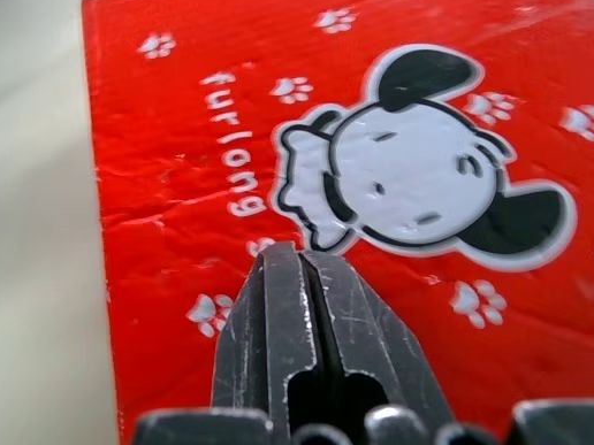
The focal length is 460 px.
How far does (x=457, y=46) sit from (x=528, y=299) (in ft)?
0.27

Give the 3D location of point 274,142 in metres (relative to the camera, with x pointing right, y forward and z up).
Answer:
(-0.007, 0.139, 0.024)

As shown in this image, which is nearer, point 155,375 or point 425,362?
point 425,362

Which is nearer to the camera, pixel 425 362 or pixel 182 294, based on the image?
pixel 425 362

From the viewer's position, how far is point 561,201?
117mm

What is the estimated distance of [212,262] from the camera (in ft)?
0.39

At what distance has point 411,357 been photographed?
0.07 metres

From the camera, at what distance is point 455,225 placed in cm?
11.6

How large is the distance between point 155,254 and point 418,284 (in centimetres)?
6.8

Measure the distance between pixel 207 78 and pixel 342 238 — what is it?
77 mm

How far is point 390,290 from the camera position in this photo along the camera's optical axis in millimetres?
109

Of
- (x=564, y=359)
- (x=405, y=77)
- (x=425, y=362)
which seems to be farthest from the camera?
(x=405, y=77)

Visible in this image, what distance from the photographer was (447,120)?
133 mm

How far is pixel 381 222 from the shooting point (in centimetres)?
11.9

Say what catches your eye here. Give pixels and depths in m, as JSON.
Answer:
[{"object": "cartoon dog logo", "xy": [420, 181], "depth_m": 0.124}]

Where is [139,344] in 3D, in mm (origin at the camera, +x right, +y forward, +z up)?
(-39, 109, -30)

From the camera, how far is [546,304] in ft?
0.34

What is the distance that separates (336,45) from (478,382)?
0.11 m
